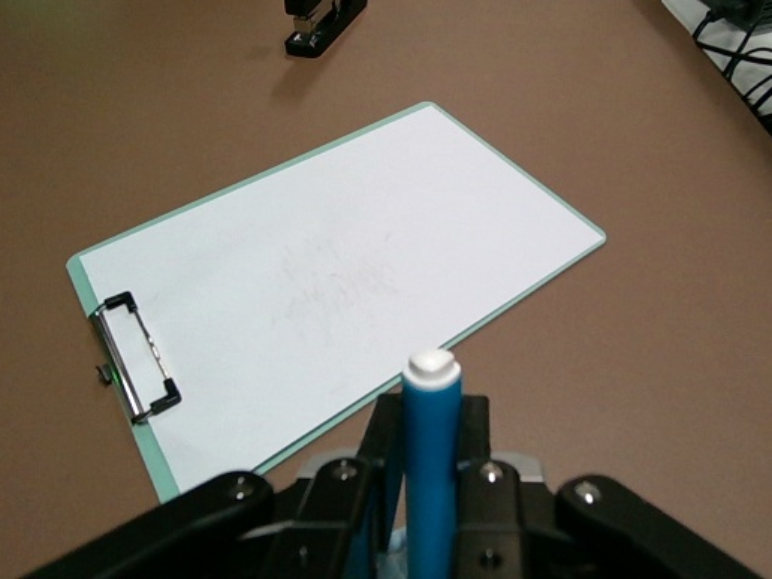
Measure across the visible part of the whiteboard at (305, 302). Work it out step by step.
True size ≈ 28.3 cm
Endpoints: (167, 363), (553, 194)
Apparent size = √((553 − 167)² + (363 − 194)²) = 421 px
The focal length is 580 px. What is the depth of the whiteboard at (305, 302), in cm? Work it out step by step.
Distance = focal length × true size / apparent size = 580 × 28.3 / 421 = 39.0 cm
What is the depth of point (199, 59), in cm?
59.1
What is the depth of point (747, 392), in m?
0.329
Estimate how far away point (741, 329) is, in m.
0.358
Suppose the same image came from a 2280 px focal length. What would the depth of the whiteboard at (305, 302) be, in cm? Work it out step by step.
Distance = focal length × true size / apparent size = 2280 × 28.3 / 421 = 153.3 cm
